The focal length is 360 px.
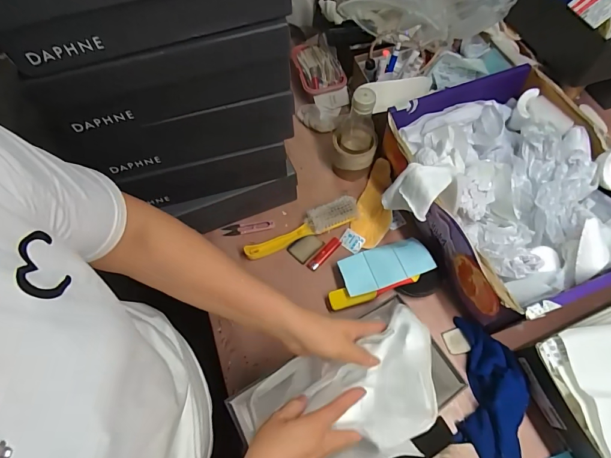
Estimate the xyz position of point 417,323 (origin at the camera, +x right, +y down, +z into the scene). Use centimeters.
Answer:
(15.9, 13.4, 51.5)

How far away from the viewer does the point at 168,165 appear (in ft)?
1.816

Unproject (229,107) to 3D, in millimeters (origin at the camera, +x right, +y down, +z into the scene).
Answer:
(-102, -164, 487)

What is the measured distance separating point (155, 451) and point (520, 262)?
0.539m

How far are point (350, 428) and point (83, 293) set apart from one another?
330mm

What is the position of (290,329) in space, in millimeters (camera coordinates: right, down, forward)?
(-17, 114, 410)

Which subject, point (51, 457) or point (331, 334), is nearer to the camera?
point (51, 457)

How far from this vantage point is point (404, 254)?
0.640 meters

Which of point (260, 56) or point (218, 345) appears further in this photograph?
point (218, 345)

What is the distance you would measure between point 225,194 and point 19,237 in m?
0.425

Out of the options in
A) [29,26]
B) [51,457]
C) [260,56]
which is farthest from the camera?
[260,56]

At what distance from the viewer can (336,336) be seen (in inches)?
16.54

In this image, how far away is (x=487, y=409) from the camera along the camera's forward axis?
52.3 centimetres

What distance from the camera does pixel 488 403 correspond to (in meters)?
0.524

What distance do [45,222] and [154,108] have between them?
0.829 ft

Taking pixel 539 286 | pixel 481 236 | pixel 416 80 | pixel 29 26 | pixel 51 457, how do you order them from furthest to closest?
pixel 416 80
pixel 481 236
pixel 539 286
pixel 29 26
pixel 51 457

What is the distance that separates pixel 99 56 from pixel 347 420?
0.491 m

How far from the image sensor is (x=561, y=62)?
2.408 ft

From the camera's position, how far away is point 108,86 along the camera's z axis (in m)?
0.411

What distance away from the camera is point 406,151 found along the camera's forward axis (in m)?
0.621

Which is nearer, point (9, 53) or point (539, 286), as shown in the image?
point (9, 53)

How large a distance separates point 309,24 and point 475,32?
1.289 feet

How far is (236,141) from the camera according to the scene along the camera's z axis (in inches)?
21.68
